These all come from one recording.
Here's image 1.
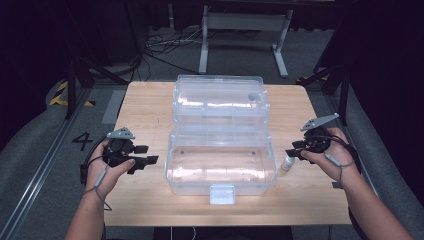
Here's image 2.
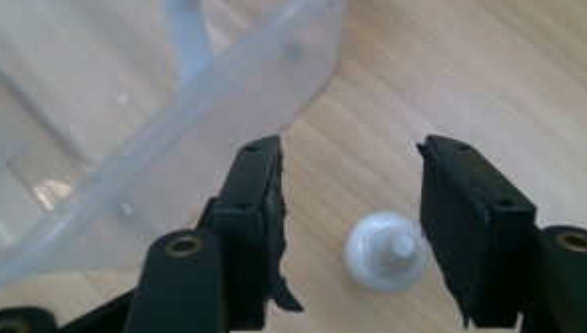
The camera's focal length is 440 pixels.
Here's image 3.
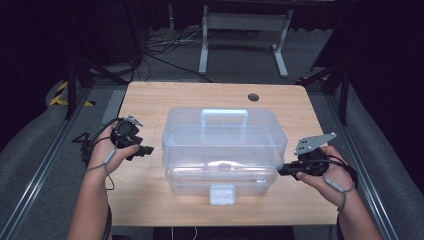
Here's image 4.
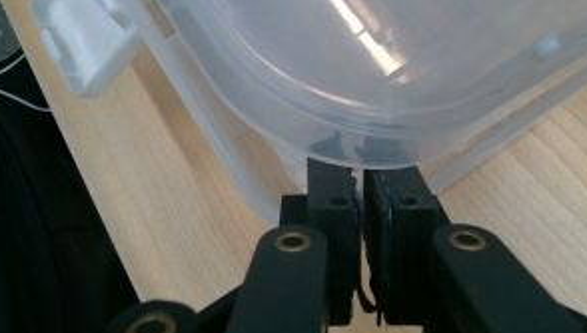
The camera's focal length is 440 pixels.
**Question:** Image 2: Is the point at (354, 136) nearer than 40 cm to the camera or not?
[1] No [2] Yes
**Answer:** [2]

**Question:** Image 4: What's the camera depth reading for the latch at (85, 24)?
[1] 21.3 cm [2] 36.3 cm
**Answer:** [1]

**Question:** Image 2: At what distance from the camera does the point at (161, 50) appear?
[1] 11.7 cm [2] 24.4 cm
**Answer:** [2]

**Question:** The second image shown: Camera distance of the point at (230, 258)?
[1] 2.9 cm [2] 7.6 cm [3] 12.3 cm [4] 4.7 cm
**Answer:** [2]

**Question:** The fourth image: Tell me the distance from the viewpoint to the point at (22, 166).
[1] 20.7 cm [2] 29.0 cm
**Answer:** [2]

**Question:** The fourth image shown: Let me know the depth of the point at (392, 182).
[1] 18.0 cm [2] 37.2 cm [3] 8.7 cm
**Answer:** [3]

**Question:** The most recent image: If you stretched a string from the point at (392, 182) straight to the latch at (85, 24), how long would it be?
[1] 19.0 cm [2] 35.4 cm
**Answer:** [1]

